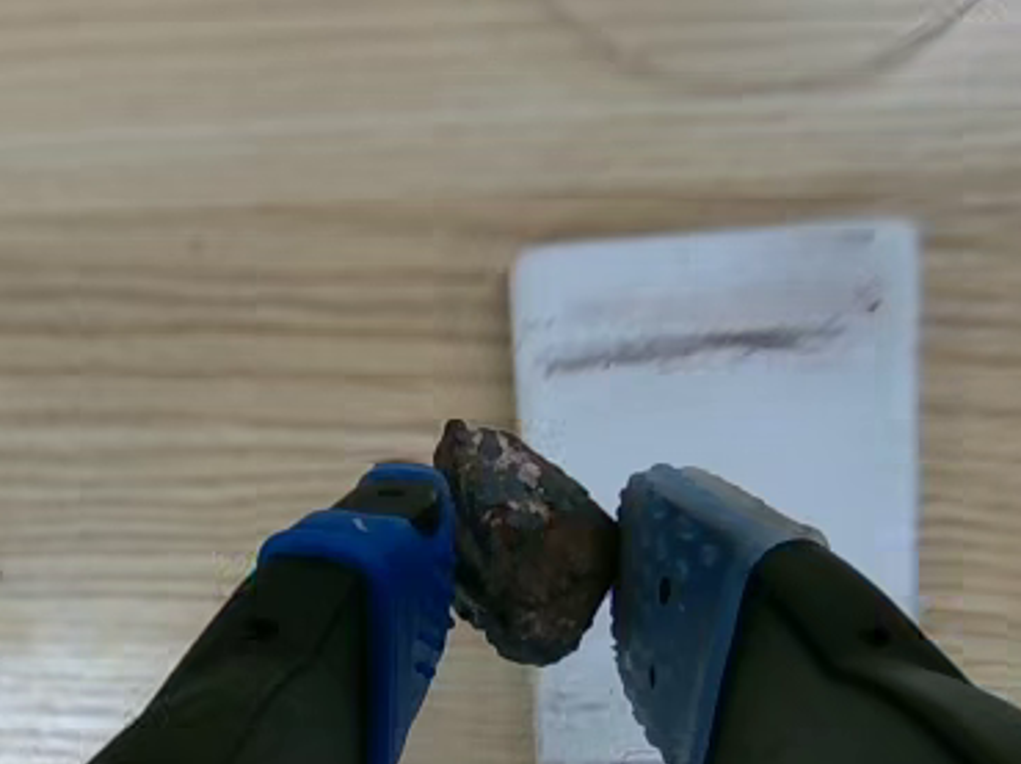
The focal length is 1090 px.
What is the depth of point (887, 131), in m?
0.17
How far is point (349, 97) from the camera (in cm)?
18.0
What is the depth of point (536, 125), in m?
0.17
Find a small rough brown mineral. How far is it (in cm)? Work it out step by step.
Position in the image: (533, 541)
Edges: (448, 483), (591, 617)
Apparent size = √((591 - 448)² + (617 - 483)²) = 196 px
True size ≈ 2.4 cm
Distance from the camera = focal length × true size / apparent size = 1090 × 2.4 / 196 = 13.3 cm
